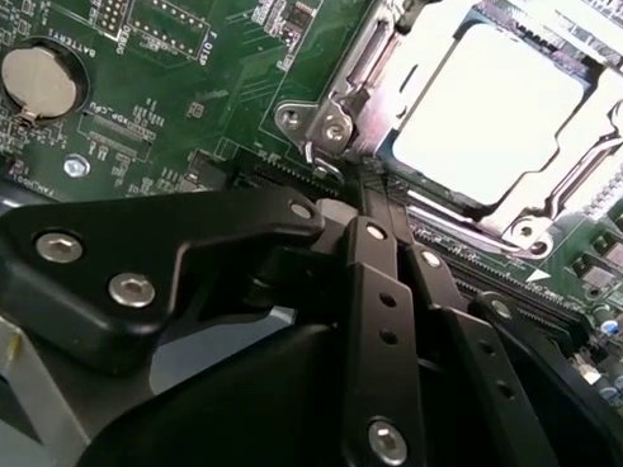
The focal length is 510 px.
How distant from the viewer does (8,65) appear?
138 mm

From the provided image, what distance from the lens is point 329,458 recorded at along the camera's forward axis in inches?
2.47

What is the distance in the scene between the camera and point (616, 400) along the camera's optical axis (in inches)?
8.22

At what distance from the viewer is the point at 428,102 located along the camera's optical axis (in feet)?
0.445

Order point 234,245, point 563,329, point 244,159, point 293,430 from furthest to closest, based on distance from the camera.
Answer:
point 563,329, point 244,159, point 234,245, point 293,430

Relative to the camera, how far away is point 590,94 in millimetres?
132

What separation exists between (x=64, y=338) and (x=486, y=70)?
0.114m

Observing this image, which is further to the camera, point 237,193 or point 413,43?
point 413,43

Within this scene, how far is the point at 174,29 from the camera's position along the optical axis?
0.448ft

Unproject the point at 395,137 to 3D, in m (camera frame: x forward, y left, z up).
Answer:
(0.143, -0.024, 0.027)

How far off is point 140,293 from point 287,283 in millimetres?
40

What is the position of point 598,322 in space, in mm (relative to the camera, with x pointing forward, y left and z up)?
(178, -104, -32)

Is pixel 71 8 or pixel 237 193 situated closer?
pixel 237 193

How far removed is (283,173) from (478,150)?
0.192 feet

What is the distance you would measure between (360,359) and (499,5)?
100 millimetres

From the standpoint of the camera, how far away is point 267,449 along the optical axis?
0.213 feet

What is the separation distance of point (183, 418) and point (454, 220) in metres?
0.118

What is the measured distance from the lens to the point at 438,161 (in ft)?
0.475

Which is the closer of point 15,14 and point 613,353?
point 15,14

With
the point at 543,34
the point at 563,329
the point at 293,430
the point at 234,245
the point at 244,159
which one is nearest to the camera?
the point at 293,430

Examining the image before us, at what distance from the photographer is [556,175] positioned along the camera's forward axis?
148 mm

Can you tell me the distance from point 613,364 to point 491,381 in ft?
0.484

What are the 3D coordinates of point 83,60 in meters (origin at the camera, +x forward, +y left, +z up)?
(0.143, 0.064, 0.049)
